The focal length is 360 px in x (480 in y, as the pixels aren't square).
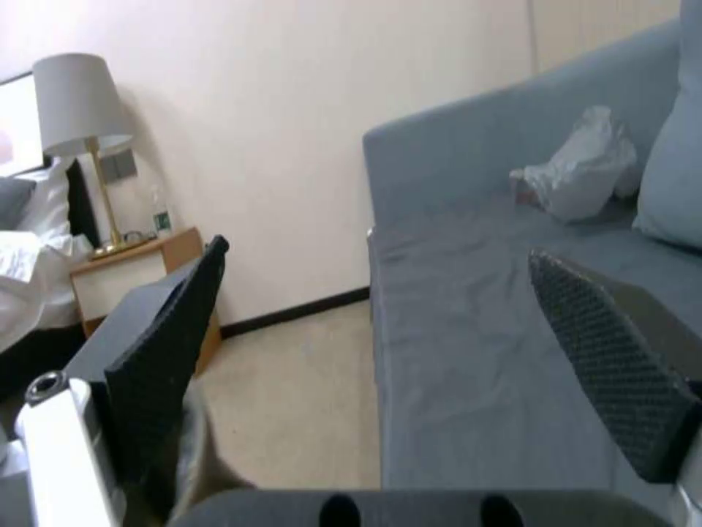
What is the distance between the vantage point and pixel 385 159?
1.405 meters

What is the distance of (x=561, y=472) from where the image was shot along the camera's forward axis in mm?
278

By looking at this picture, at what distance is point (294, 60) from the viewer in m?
1.460

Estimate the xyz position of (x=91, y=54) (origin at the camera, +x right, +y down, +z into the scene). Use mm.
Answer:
(-985, -585, 1329)

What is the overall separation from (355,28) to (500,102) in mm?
613

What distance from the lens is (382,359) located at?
1.660 feet

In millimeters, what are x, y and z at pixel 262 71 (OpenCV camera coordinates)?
(-371, -589, 1466)

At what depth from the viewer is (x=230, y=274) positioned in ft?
5.366

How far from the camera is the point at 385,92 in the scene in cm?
148.4

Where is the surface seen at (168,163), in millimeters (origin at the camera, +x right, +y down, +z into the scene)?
(-797, -318, 1533)

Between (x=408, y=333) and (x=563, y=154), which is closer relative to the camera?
(x=408, y=333)

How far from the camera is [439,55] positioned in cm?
146.1

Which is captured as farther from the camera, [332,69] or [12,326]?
[332,69]

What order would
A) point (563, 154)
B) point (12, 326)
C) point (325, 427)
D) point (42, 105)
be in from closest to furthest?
point (563, 154) < point (325, 427) < point (12, 326) < point (42, 105)

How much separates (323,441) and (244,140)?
1026 millimetres

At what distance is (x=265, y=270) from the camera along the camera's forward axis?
1.632 meters

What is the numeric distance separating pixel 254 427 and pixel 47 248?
2.796 ft

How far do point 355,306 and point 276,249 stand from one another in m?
0.407

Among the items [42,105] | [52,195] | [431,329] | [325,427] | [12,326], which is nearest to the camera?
[431,329]

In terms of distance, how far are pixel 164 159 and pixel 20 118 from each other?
1.858 ft

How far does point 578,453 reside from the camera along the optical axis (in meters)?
0.289

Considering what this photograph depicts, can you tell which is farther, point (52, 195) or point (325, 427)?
point (52, 195)

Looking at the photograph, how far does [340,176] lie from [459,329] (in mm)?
1115
